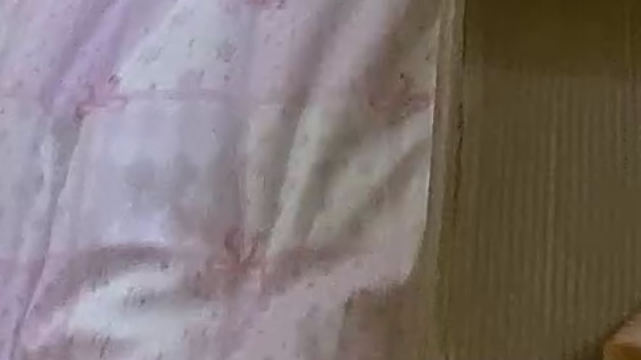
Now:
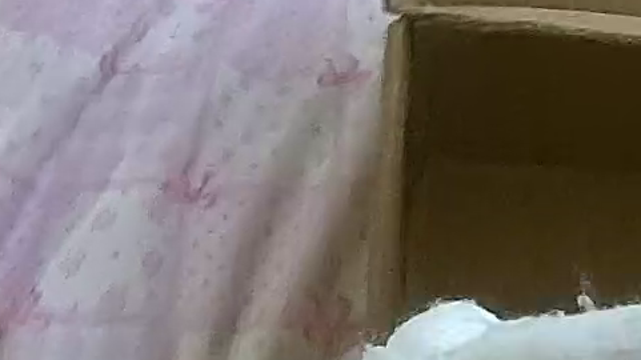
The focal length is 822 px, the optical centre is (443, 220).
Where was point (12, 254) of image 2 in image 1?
[92, 51]
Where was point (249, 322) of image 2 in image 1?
[319, 97]
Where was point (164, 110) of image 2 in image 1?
out of view
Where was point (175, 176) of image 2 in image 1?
out of view
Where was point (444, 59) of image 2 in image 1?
out of view
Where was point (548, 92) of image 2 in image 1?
out of view
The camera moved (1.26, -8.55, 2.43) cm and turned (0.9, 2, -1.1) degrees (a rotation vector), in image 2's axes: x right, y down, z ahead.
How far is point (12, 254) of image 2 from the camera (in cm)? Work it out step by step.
In image 1: (92, 51)
Lens distortion: too large to triangulate
Depth by eye ≈ 30.4 cm
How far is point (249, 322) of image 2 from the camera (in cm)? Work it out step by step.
In image 1: (319, 97)
Lens distortion: small
With the camera's turn undone = (319, 97) rotated by (-0.9, -2, 1.1) degrees = (292, 107)
Parallax in y = 107 - 322 = -215 px
Pixels from centre = 107 - 220 = -113 px
Depth = (focal length · move down - pixels from centre · move ahead) / parallax = (822 · (-8.55) - (-113) · 2.43) / (-215) = (-7028.1 - (-274.59)) / (-215) = -6753.51 / (-215) = 31.4 cm
